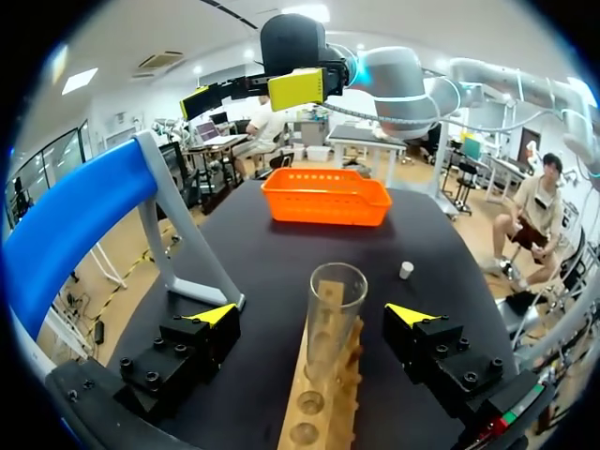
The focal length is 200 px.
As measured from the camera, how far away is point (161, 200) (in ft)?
0.565

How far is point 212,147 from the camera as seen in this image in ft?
5.124

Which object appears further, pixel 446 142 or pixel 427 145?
pixel 427 145

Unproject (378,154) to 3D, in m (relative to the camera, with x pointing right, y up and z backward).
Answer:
(0.945, 1.103, -2.473)

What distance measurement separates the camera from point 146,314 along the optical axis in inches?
9.73

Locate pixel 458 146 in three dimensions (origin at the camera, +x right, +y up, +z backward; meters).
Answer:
(2.775, 1.630, -2.663)

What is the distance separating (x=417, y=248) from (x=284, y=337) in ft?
1.064

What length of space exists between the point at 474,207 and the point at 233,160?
347.8 cm

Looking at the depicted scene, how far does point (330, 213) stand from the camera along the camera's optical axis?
44.2 cm

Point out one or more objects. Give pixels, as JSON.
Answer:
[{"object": "clear test tube", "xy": [332, 314]}]

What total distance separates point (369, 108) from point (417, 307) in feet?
17.084

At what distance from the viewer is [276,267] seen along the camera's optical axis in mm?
355

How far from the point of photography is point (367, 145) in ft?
4.931

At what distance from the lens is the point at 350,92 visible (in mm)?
3905

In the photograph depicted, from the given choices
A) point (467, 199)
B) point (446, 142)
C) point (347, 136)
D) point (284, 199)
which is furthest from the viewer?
point (467, 199)

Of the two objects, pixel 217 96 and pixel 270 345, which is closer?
pixel 217 96

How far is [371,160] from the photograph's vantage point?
3509mm

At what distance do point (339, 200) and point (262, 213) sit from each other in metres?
0.212
